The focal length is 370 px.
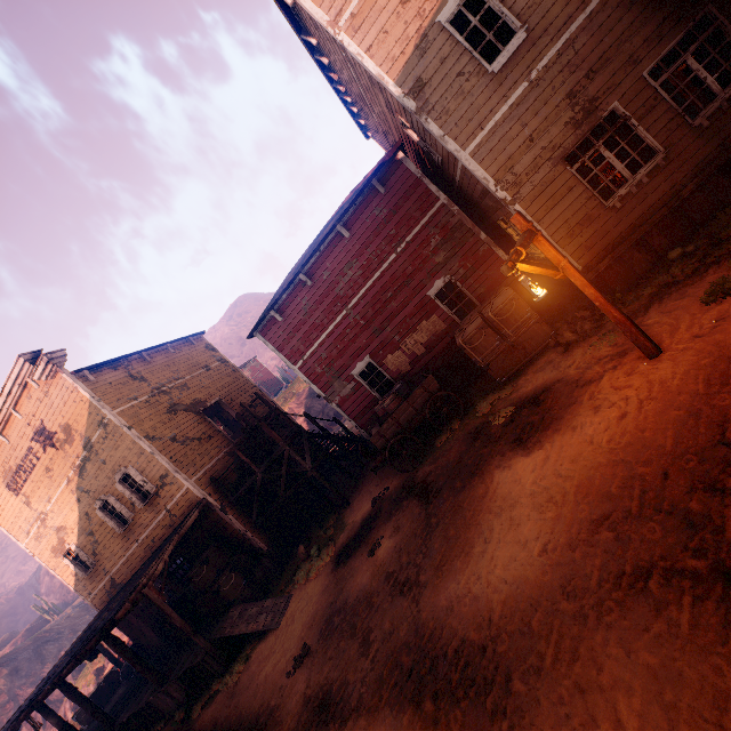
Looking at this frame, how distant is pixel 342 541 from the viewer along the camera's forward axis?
37.8 ft

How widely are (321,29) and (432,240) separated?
600 centimetres

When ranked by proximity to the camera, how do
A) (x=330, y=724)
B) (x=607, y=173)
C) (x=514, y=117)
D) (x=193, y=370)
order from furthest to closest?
(x=193, y=370)
(x=607, y=173)
(x=514, y=117)
(x=330, y=724)

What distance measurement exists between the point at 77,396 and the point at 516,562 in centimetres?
1610

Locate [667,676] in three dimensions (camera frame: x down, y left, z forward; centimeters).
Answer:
(261, -253, 306)

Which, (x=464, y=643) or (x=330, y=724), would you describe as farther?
(x=330, y=724)

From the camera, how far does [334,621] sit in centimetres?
820

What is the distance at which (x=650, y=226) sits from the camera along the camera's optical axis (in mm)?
8031

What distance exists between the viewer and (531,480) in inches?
250

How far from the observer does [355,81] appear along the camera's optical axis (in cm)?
1080

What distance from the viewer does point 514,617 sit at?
464 cm

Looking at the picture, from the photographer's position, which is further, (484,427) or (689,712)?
(484,427)

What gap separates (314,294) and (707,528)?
11.6 m

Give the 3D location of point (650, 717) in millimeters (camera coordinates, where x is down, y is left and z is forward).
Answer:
(2862, -2315, 2969)

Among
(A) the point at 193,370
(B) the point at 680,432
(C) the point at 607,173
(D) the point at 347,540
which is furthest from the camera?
(A) the point at 193,370

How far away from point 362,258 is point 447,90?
5303mm

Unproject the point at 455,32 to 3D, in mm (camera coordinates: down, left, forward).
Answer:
(-7127, -1919, 7824)

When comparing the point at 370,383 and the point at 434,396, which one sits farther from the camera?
the point at 370,383

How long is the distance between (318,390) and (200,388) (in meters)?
7.66

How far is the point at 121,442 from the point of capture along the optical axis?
14.3m

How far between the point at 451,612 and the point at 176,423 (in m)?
14.0

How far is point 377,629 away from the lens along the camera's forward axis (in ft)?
22.0

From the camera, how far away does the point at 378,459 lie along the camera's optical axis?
11242 millimetres
